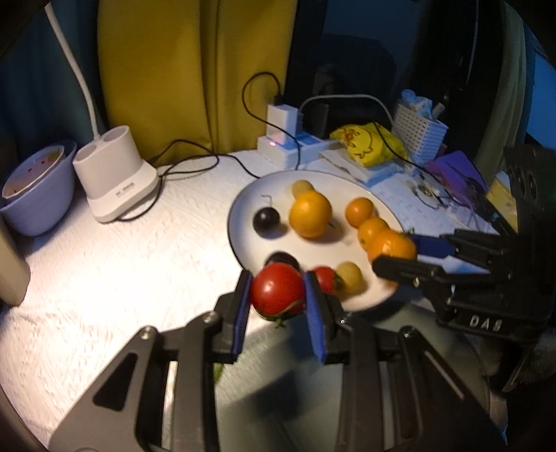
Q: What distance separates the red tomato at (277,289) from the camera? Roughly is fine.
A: 4 in
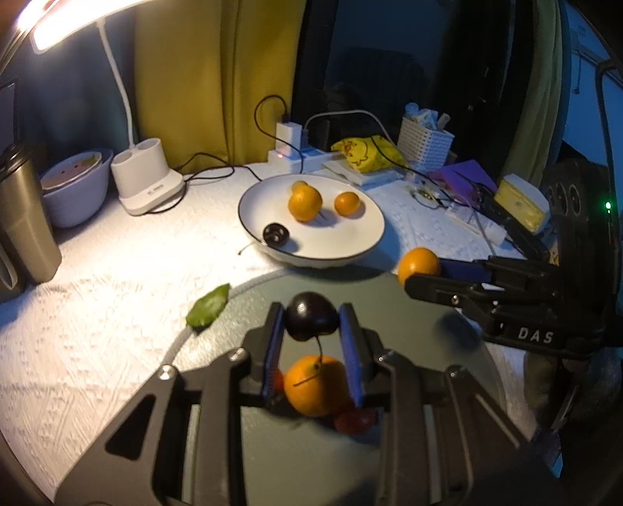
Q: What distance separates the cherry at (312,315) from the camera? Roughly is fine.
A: 4 in
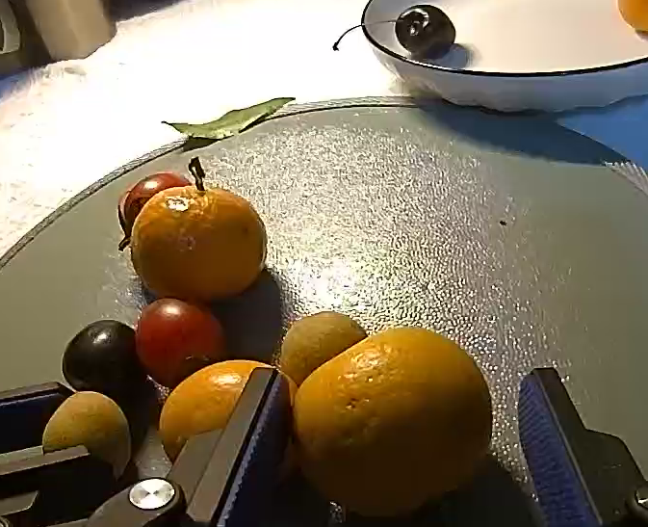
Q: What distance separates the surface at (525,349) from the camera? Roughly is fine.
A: 6 in
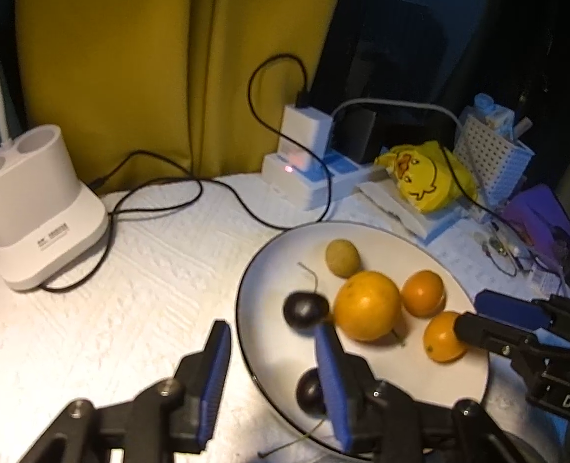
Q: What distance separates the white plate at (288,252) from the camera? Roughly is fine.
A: 8 in
